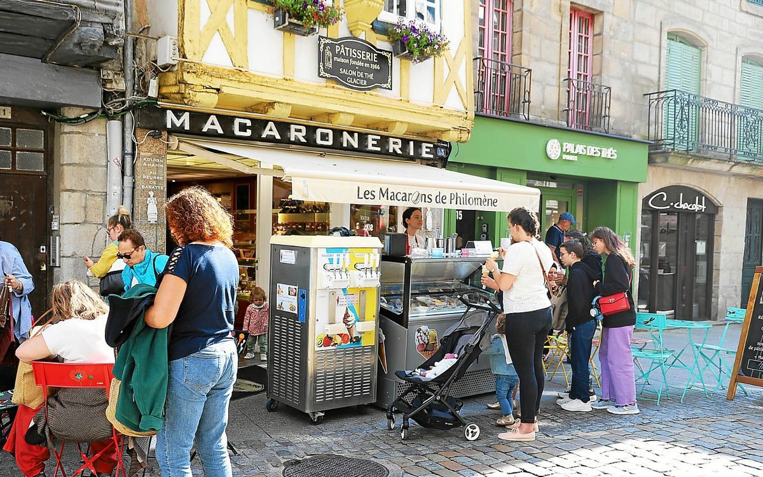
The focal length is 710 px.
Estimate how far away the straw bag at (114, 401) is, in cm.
388.7
